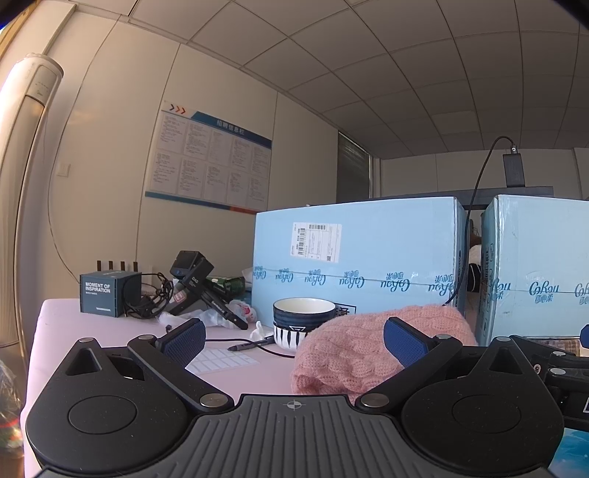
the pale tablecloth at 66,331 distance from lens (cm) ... 37.5
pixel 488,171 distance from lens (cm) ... 317.6
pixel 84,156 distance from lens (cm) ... 133.7
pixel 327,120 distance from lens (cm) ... 324.8
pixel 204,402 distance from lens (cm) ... 6.0
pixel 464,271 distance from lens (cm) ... 36.9
